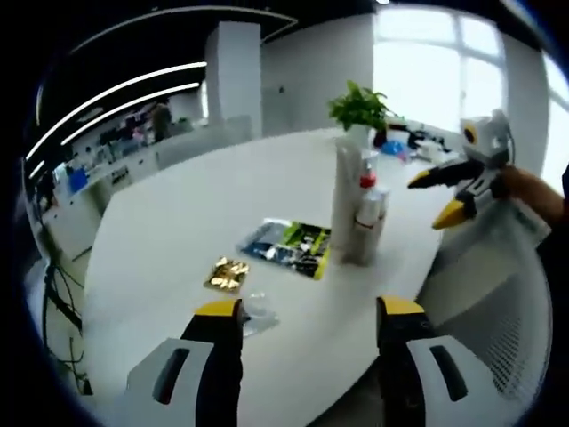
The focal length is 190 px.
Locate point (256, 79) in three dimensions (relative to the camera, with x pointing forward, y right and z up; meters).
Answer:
(2.196, -0.704, 2.083)

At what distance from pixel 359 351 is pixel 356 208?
18.6 centimetres

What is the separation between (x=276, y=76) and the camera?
257.9 centimetres

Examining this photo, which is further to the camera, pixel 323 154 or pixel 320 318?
pixel 323 154

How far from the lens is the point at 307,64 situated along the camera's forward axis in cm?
217.4

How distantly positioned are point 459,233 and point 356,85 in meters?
1.00

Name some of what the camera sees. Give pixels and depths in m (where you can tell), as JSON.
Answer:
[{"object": "gold foil sachet", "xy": [227, 274], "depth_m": 0.277}, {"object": "tall white tube", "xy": [345, 191], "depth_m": 0.224}, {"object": "white table", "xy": [178, 213], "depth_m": 0.430}, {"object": "small clear wrapper", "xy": [258, 307]}, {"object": "flat blue-green packet", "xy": [289, 247], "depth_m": 0.327}, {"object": "potted plant", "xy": [361, 111], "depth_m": 0.814}]

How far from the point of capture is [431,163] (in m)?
0.81

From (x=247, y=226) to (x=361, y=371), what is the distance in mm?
332

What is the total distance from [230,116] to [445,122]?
280.1cm

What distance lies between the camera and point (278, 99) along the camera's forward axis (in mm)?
2807

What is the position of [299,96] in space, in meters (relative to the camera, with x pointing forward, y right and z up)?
(2.560, -0.071, 1.953)

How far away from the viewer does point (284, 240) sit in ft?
1.13

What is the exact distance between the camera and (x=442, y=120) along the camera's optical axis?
150.2 cm

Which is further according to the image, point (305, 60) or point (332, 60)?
point (305, 60)

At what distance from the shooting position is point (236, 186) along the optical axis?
0.55 metres

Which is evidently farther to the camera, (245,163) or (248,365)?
(245,163)

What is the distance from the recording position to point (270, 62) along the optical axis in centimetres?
249.2
